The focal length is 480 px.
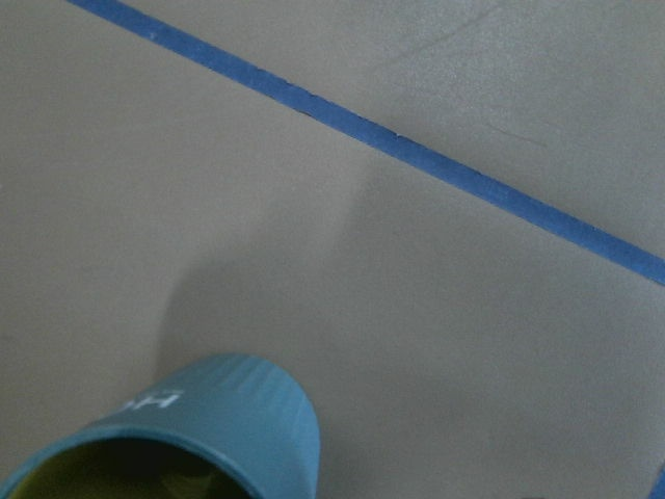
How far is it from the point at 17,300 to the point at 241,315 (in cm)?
10.1

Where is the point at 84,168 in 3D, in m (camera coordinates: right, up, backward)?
(-0.110, 0.035, -0.212)

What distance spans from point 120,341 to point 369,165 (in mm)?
134

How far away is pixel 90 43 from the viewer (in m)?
0.212

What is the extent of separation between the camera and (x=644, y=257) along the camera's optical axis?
20.3 cm

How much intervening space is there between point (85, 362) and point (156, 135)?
0.343 feet

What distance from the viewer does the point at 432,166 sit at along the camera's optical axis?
20.7 centimetres

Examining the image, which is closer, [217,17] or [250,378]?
[250,378]

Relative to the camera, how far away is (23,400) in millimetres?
213

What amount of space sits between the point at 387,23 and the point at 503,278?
0.396 feet

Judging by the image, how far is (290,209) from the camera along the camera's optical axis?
8.22 inches

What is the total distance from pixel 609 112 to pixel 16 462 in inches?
11.84

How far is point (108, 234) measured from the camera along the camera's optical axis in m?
0.212

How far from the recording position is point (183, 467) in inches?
8.17

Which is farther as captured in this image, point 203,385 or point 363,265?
point 363,265

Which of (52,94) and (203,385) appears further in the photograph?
(52,94)

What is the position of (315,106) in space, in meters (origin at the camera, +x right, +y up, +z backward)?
(-0.008, 0.061, -0.209)

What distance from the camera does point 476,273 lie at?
206mm

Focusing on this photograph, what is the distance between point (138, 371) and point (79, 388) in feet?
0.091

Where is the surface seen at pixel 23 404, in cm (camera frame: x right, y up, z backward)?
(-13.8, -7.0, -21.3)

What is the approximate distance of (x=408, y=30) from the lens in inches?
8.16
